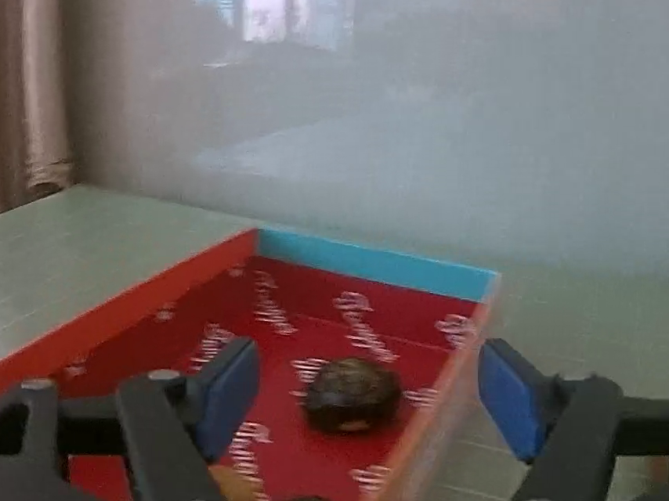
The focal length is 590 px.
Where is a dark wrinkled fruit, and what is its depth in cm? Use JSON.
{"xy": [350, 394], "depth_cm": 27.0}
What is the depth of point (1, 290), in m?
0.397
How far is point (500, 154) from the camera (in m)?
0.507
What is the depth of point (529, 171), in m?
0.500
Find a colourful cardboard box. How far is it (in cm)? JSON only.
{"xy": [385, 263], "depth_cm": 36.1}
